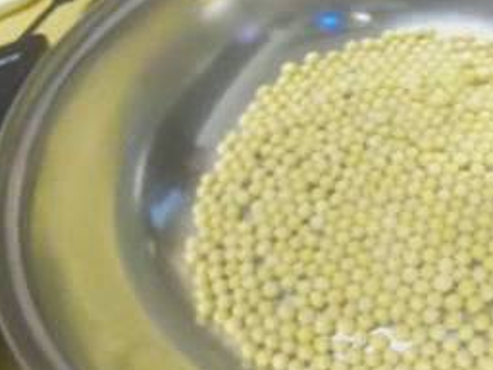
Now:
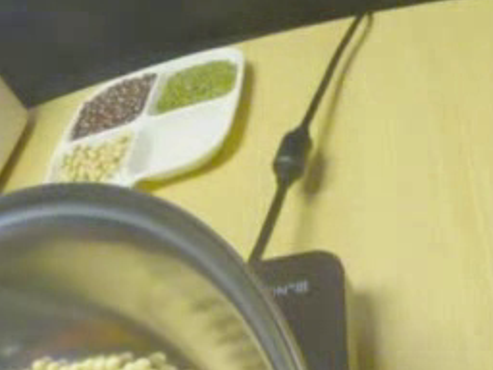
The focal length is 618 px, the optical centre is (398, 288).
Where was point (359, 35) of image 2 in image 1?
out of view
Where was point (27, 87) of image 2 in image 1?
out of view
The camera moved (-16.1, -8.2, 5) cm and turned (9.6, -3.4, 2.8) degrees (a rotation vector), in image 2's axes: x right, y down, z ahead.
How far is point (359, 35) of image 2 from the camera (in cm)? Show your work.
In image 1: out of view, so can't triangulate
Estimated depth ≈ 48.1 cm
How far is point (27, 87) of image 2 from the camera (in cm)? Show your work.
In image 1: out of view, so can't triangulate
Estimated depth ≈ 49.9 cm
